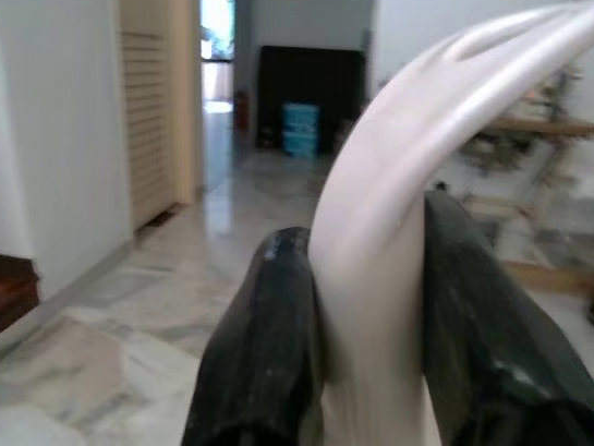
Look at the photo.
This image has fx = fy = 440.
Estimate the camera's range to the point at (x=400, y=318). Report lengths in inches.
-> 3 inches
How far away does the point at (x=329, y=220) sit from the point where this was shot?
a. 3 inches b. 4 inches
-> a.
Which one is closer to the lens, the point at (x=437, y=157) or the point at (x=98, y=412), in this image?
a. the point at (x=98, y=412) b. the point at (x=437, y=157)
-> b.
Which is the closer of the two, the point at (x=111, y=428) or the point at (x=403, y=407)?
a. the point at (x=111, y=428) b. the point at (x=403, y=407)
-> b.
